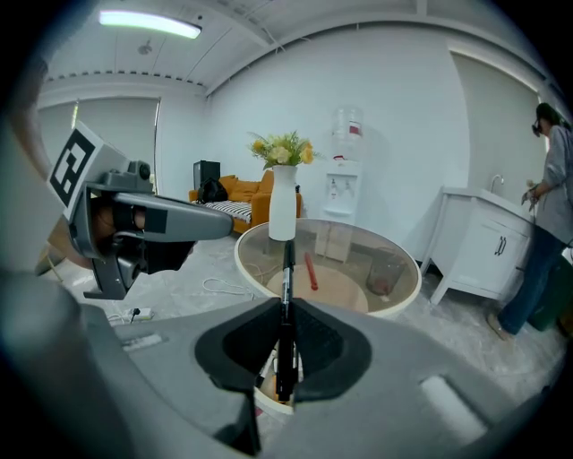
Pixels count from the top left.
Query: In this picture, how far from the camera is pixel (373, 159)? In mm, please. Reply in plain English.
Result: Estimated at 1043 mm.
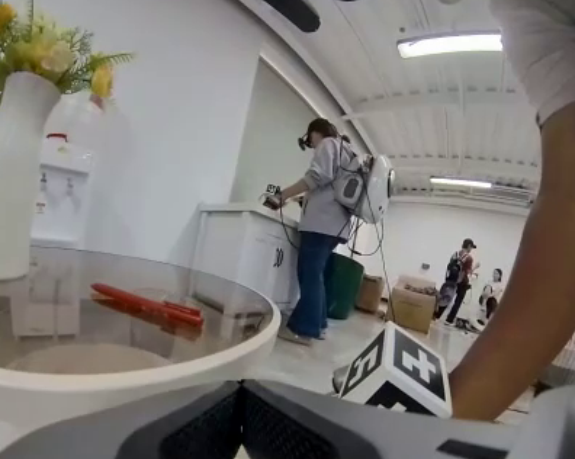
Query: In this picture, how far from the camera is pixel (160, 241)? In mm, please. Reply in plain English.
Result: Estimated at 1252 mm.
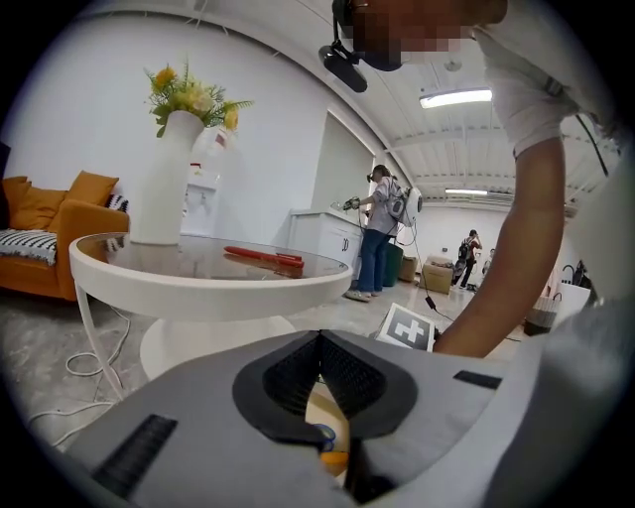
Query: In this picture, how far from the camera is pixel (358, 231)? In mm, please. Reply in plain English.
Result: Estimated at 1607 mm.
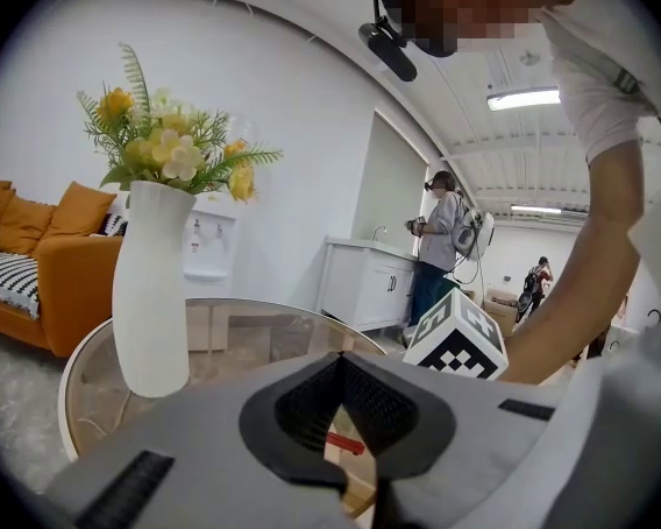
Query: In this picture, how far from the camera is pixel (376, 326)? In mm, please. Reply in plain English.
Result: Estimated at 1344 mm.
